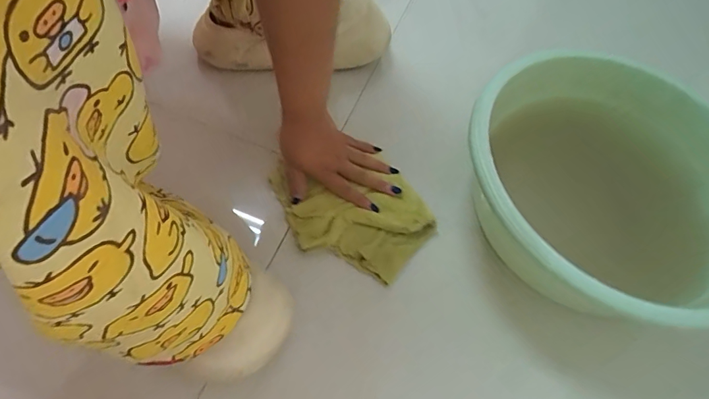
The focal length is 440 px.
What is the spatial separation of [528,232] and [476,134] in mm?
124

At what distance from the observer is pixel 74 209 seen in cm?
16.3

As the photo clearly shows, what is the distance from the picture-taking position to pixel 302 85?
1.493 ft

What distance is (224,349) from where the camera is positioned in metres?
0.38

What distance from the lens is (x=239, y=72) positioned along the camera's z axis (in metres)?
0.59

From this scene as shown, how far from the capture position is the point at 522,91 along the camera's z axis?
0.76 meters

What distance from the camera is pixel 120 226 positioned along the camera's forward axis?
7.63 inches

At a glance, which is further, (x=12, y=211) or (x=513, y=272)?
(x=513, y=272)

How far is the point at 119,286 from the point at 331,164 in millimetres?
323

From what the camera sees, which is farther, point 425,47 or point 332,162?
point 425,47

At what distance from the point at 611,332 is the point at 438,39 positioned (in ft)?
1.49

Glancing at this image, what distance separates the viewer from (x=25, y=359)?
0.39 meters

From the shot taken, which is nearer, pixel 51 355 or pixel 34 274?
pixel 34 274

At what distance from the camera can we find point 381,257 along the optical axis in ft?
1.62

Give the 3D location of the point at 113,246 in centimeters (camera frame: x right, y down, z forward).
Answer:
(-10.5, 2.0, 19.3)

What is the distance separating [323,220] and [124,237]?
310 millimetres

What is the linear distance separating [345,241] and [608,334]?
11.59 inches

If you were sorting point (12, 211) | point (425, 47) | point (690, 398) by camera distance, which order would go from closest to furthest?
point (12, 211) < point (690, 398) < point (425, 47)

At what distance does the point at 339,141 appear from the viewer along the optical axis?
51.6cm

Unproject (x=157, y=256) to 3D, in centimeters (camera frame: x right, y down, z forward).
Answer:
(-10.0, 2.9, 22.6)

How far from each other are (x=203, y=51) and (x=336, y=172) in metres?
0.26

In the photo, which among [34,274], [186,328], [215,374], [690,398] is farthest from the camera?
[690,398]

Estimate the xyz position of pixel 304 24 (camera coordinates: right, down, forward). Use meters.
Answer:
(-0.046, -0.159, 0.402)
